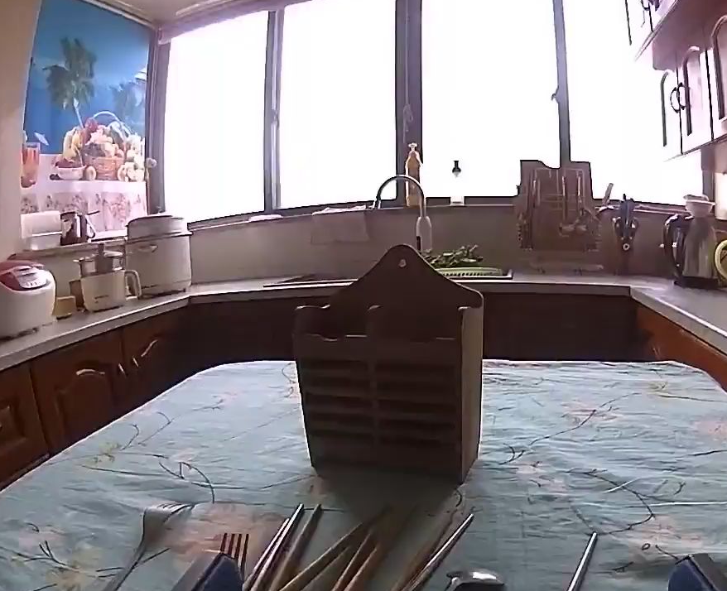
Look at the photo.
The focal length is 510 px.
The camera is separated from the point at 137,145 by 233 cm.
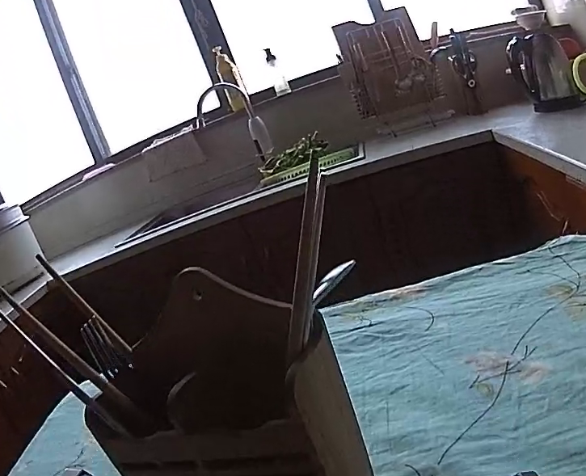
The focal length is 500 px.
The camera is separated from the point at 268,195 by 131 cm.
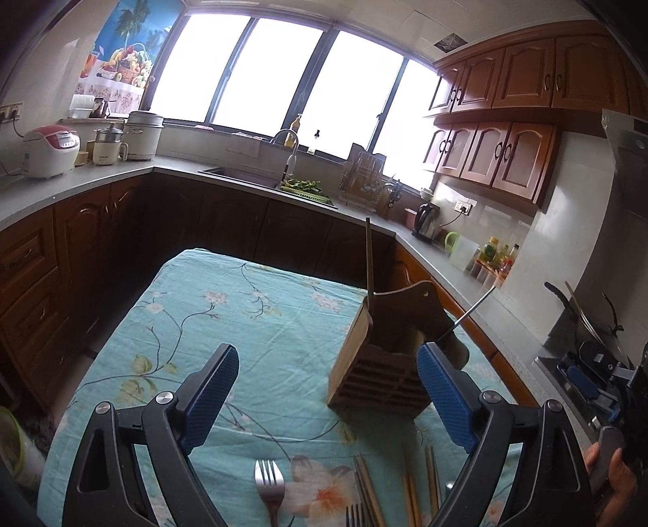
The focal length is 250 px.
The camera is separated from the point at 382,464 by 23 cm.
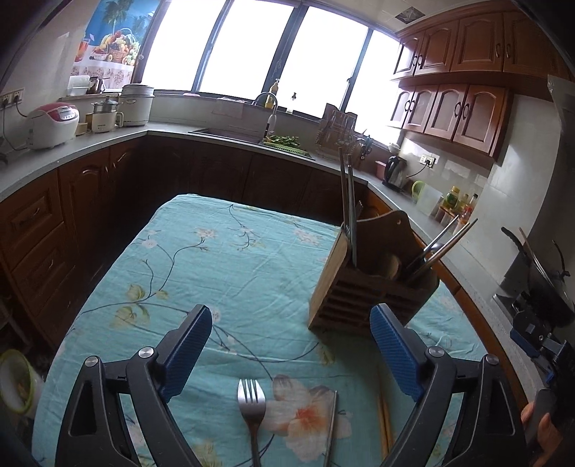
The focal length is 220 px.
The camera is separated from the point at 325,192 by 136 cm.
